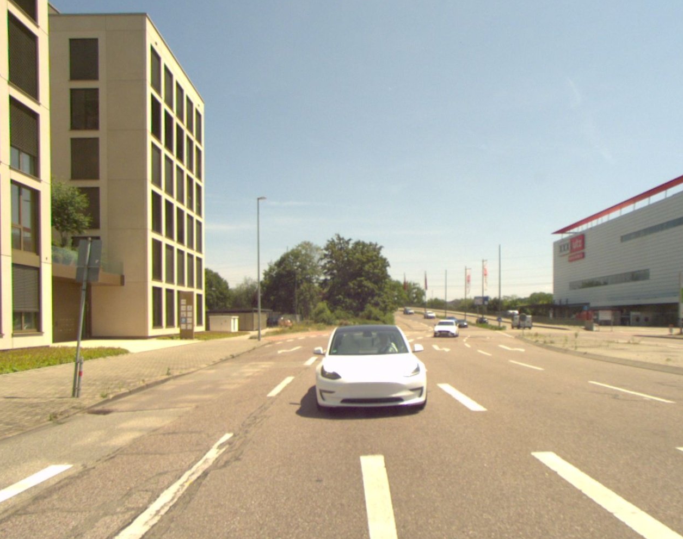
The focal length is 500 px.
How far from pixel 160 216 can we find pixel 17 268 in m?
17.5

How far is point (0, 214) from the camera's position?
20.4m

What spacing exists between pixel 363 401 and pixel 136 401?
20.8ft

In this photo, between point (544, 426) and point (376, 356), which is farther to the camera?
point (376, 356)

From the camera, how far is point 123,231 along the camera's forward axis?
117 feet

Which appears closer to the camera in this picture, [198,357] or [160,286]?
[198,357]

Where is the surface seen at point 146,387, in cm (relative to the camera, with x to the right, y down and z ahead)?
(-508, 311, 1261)

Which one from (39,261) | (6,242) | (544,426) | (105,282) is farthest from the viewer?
(105,282)

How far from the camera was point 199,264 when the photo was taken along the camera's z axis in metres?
47.8

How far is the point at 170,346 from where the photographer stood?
28.8 metres

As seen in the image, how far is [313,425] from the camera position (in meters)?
7.67

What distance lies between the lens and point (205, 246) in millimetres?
49725

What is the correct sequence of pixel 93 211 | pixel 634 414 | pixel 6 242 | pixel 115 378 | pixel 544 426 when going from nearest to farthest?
pixel 544 426, pixel 634 414, pixel 115 378, pixel 6 242, pixel 93 211

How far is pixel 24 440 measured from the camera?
25.0 feet

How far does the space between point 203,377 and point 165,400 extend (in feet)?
13.6

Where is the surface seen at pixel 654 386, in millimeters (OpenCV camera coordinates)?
(7008, 2666, 10893)

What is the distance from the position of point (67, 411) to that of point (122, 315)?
2733 cm

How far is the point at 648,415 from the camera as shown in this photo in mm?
7706

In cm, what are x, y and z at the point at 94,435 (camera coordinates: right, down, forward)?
(-402, 272, 778)

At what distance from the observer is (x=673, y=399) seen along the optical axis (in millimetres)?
9398

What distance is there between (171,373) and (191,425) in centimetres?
898

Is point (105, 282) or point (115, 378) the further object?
point (105, 282)

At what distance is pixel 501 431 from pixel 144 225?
110 feet
